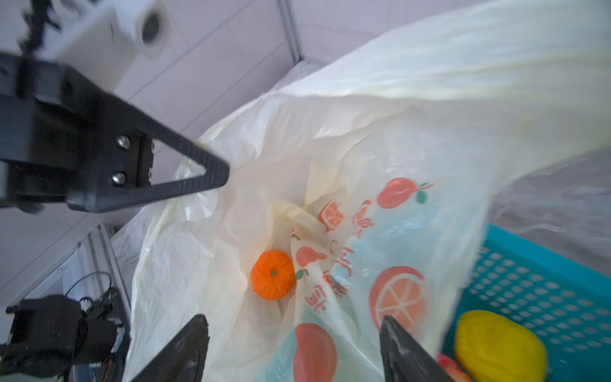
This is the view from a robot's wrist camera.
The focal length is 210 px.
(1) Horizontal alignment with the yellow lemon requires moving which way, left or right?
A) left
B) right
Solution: B) right
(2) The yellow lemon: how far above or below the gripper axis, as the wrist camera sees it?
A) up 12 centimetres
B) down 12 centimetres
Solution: B) down 12 centimetres
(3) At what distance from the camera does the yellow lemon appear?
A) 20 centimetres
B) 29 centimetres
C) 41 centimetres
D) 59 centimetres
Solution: A) 20 centimetres
